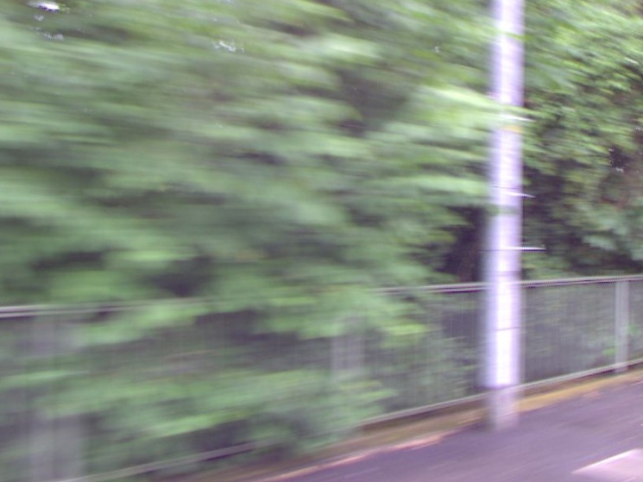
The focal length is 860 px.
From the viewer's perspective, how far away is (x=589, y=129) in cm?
901

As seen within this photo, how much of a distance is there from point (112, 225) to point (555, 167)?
6335mm

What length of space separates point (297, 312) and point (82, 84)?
1728 mm

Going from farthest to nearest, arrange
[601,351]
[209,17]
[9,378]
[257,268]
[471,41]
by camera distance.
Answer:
1. [9,378]
2. [601,351]
3. [471,41]
4. [257,268]
5. [209,17]

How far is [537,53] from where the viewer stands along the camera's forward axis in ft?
27.9

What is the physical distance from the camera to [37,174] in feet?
14.3

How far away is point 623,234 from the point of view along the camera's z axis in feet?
31.5

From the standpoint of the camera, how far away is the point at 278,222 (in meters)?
4.74

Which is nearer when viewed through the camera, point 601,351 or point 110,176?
point 110,176

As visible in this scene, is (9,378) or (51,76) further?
(9,378)

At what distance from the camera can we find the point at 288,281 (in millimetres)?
5095

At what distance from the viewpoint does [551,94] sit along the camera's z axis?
364 inches

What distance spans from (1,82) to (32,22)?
3.97ft

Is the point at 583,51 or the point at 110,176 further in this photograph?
the point at 583,51

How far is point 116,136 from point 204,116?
49cm

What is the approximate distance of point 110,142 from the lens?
14.6ft

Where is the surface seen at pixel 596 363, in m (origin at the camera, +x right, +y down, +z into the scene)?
(2.65, 1.14, 8.53)

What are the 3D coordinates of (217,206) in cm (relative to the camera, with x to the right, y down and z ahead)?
(-57, -18, 459)

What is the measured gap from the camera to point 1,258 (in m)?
3.88

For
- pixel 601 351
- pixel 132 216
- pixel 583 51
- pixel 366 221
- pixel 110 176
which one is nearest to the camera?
pixel 110 176

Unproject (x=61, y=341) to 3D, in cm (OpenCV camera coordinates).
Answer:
(-131, 49, 422)

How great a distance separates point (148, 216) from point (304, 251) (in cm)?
116

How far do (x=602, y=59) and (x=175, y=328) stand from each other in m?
5.96
